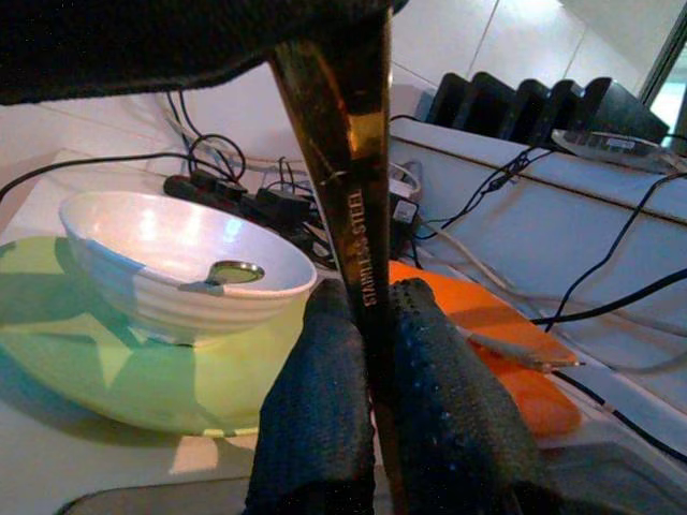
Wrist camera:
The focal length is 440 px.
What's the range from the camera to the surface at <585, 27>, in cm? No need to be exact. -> 96
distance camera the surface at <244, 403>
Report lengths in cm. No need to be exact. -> 23
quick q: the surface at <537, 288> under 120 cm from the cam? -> Yes
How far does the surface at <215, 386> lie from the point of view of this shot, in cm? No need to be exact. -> 23
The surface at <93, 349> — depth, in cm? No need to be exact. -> 23
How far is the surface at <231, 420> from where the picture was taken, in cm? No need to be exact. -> 21
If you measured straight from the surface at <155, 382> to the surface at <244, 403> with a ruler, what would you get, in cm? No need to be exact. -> 5
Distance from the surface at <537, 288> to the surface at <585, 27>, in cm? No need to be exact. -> 79
